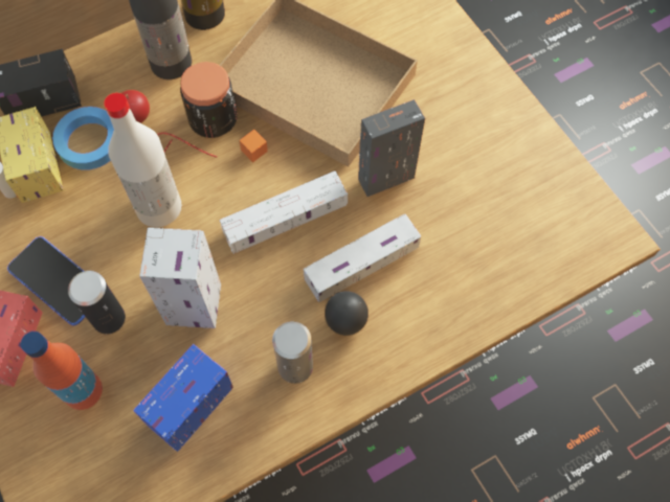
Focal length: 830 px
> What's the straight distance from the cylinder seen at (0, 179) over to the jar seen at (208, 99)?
Around 1.2 feet
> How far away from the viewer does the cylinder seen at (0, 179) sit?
Around 4.3 feet
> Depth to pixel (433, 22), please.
Around 5.0 feet
